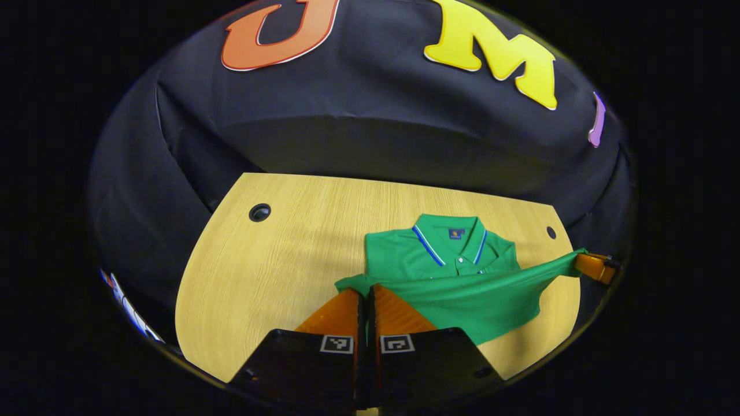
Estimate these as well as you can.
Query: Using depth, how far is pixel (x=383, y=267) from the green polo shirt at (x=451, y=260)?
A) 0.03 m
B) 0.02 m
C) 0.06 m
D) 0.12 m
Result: D
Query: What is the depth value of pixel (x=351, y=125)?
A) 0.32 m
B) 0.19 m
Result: A
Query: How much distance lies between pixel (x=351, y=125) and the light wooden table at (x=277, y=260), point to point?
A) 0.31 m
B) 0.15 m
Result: A
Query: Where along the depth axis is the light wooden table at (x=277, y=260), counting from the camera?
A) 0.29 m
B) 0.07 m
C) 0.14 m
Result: A
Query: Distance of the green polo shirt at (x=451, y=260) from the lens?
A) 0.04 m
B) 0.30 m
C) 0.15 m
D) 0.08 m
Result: B
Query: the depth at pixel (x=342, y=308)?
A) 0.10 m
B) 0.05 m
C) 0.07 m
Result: A
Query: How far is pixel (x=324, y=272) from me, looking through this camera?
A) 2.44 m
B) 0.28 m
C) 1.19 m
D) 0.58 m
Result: B
